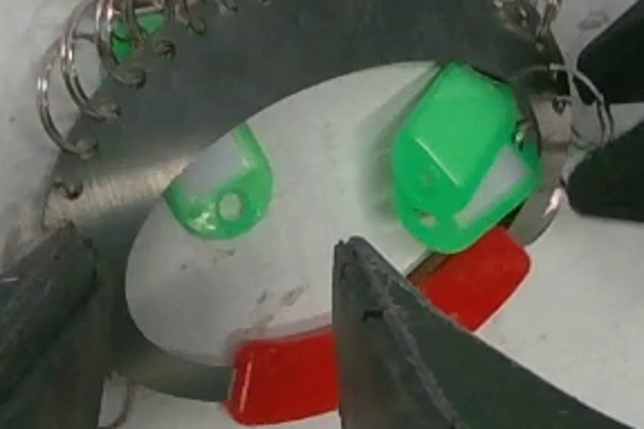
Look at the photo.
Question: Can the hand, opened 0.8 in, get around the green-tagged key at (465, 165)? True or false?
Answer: False.

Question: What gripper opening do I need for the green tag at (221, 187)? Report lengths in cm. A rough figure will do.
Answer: 2 cm.

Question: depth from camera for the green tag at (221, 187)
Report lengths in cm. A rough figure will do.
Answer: 20 cm.

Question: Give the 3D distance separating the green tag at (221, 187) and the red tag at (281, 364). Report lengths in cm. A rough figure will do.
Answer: 4 cm.

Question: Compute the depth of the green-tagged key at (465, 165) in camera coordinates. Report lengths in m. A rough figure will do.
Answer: 0.21 m.

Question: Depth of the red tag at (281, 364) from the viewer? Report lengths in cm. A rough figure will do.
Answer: 20 cm.

